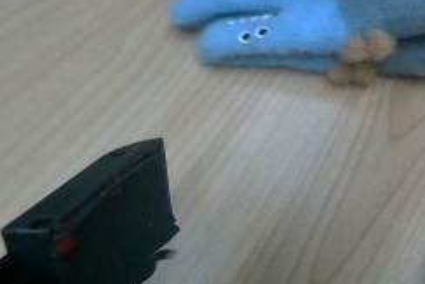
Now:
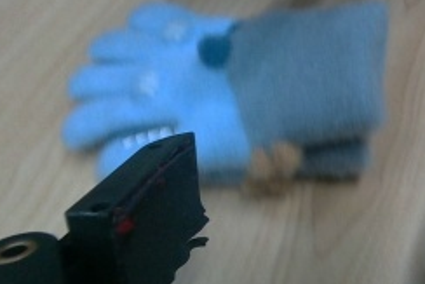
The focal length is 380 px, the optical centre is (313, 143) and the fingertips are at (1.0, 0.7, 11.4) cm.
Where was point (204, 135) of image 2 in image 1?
[305, 20]
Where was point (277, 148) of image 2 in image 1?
[373, 35]
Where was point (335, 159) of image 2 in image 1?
[422, 54]
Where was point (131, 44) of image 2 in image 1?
out of view
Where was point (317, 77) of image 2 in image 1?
out of view
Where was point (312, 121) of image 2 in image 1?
[411, 11]
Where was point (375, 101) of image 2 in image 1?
out of view
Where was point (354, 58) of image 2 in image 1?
out of view
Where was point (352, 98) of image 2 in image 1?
out of view
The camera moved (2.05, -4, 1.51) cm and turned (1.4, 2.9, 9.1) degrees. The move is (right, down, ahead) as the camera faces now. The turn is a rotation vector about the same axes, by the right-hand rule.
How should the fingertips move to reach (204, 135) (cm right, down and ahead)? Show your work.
Match in image 1: (305, 20)
Lens distortion: small
Without the rotation = (305, 20) rotated by (-1.4, -2.9, -9.1) degrees = (267, 34)
Shift in y = 34 - 135 = -101 px
Pixels from centre = 34 - 143 = -109 px
Depth = (focal length * move down - pixels from centre * move ahead) / shift = (380 * (-4) - (-109) * 1.51) / (-101) = (-1520 - (-164.59)) / (-101) = -1355.41 / (-101) = 13.4 cm
Right of the camera = (x - centre x) * depth / focal length = (204 - 313) * 13.4 / 380 = -3.8 cm
Down from the camera = (y - centre y) * depth / focal length = (135 - 143) * 13.4 / 380 = -0.3 cm
Offset = (right, down, depth) - fingertips = (-3.8, -0.3, 13.4) - (1.0, 0.7, 11.4) = (-4.8, -1.0, 2.0) cm
Between the fingers? no
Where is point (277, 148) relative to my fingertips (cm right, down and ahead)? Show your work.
Match in image 1: (373, 35)
Lens distortion: small
Without the rotation = (373, 35) rotated by (-1.4, -2.9, -9.1) degrees = (336, 39)
Shift in y = 39 - 148 = -109 px
Pixels from centre = 39 - 143 = -104 px
Depth = (focal length * move down - pixels from centre * move ahead) / shift = (380 * (-4) - (-104) * 1.51) / (-109) = (-1520 - (-157.04)) / (-109) = -1362.96 / (-109) = 12.5 cm
Right of the camera = (x - centre x) * depth / focal length = (277 - 313) * 12.5 / 380 = -1.2 cm
Down from the camera = (y - centre y) * depth / focal length = (148 - 143) * 12.5 / 380 = 0.2 cm
Offset = (right, down, depth) - fingertips = (-1.2, 0.2, 12.5) - (1.0, 0.7, 11.4) = (-2.2, -0.5, 1.1) cm
Between the fingers? maybe
